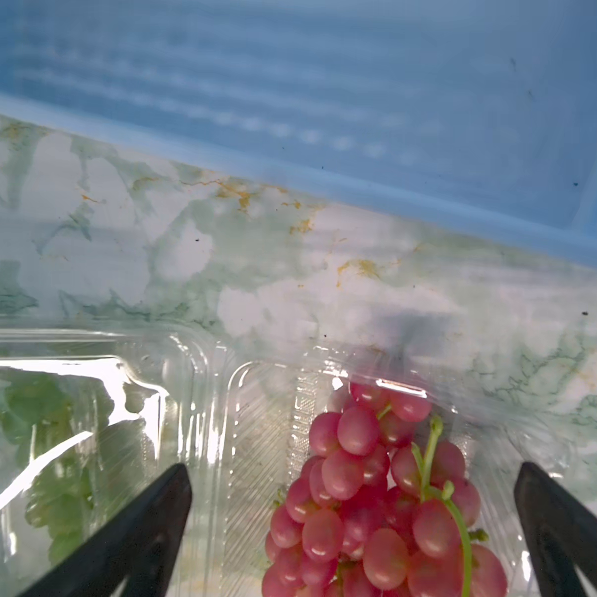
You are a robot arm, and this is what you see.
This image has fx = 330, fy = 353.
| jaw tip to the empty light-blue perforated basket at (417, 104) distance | 5.9 in |
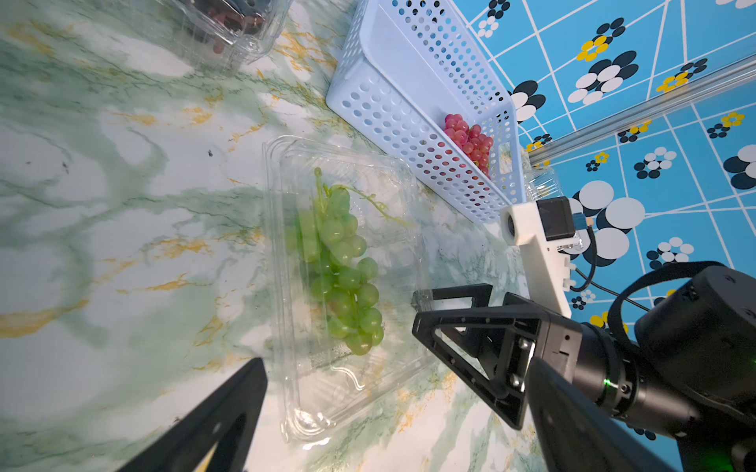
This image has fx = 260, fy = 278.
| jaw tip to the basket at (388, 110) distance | 9.4 in |
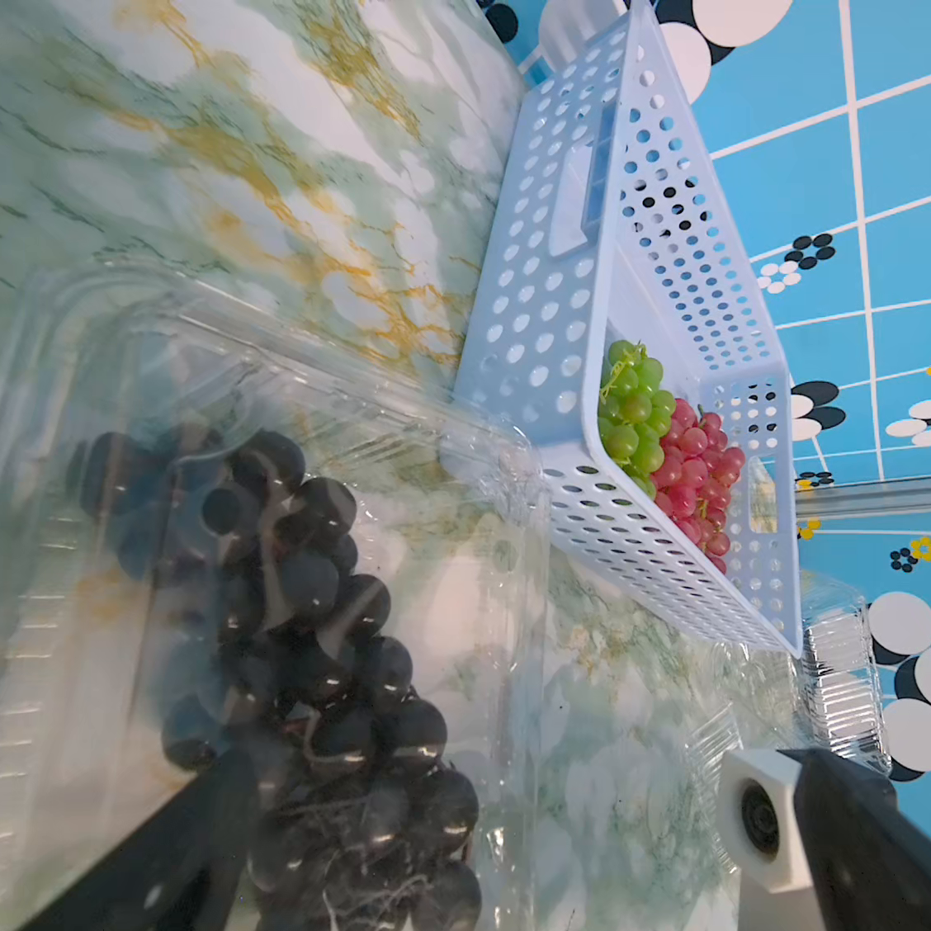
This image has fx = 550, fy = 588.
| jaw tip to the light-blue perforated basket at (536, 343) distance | 6.3 in |
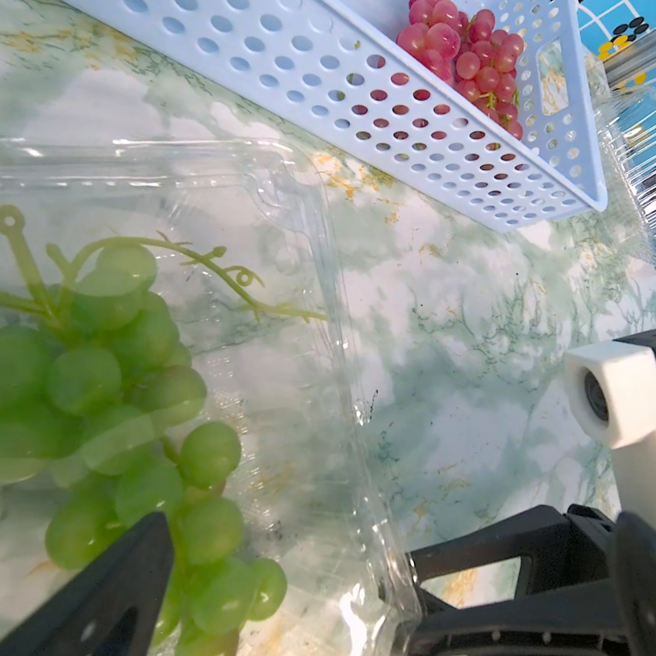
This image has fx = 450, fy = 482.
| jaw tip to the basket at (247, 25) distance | 7.3 in |
